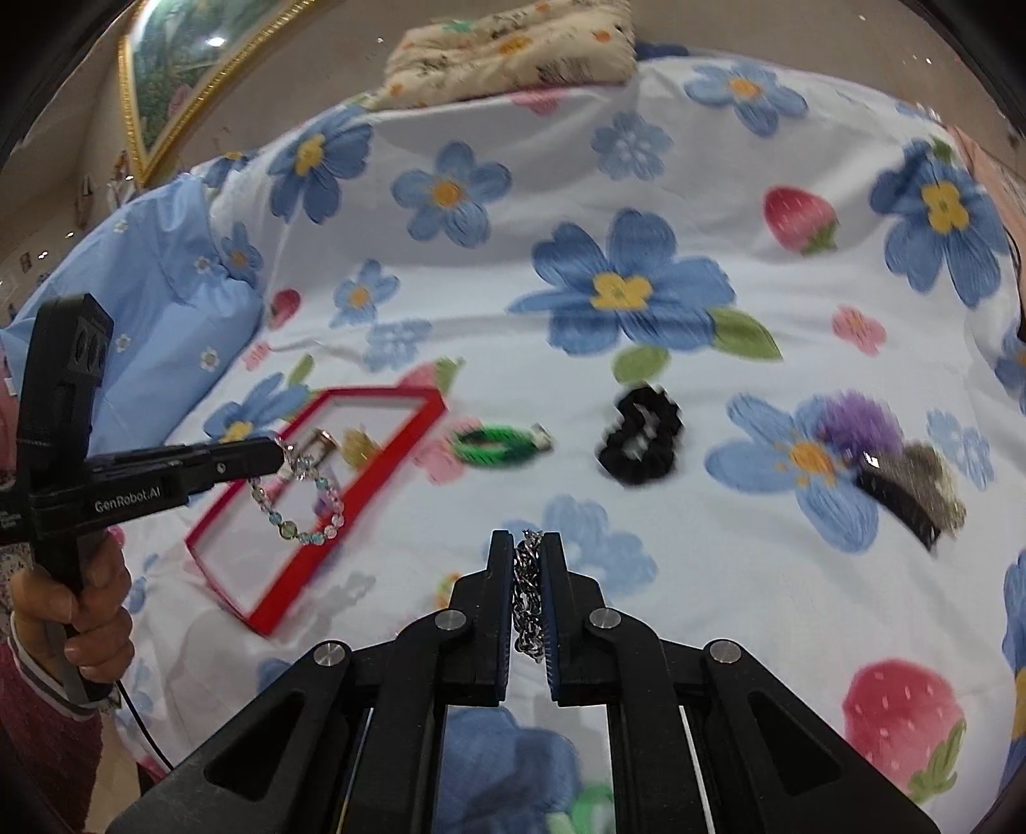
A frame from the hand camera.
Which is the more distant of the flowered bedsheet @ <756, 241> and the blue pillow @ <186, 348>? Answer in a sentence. Ranking the flowered bedsheet @ <756, 241> and the blue pillow @ <186, 348> by depth, the farther comes out as the blue pillow.
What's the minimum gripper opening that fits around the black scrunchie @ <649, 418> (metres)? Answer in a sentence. The span of the black scrunchie @ <649, 418> from edge to edge is 0.047 m.
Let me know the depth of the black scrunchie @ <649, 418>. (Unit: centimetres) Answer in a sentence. The camera is separated from the black scrunchie @ <649, 418> by 29.5 cm.
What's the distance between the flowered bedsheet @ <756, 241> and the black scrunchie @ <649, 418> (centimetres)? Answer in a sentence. A string stretched from the flowered bedsheet @ <756, 241> to the black scrunchie @ <649, 418> would measure 34.5 cm.
